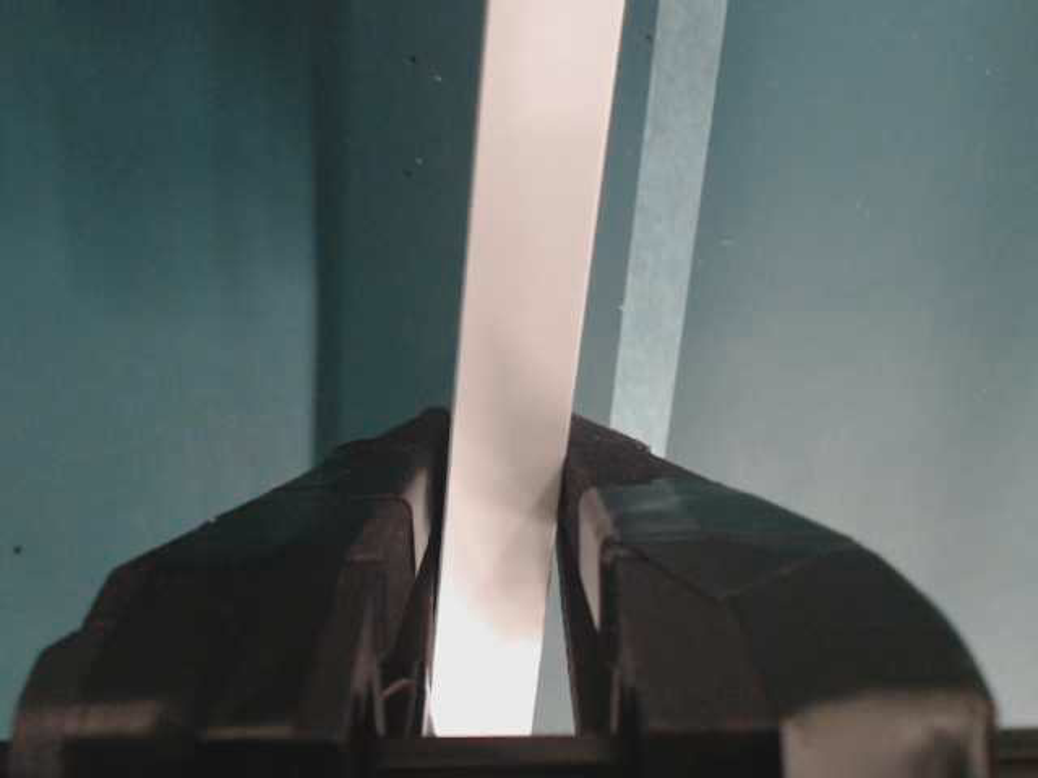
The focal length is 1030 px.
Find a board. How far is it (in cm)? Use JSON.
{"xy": [542, 242], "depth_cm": 12.6}
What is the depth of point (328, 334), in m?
0.20
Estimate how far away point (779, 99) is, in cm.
18.8
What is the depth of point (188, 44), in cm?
18.6
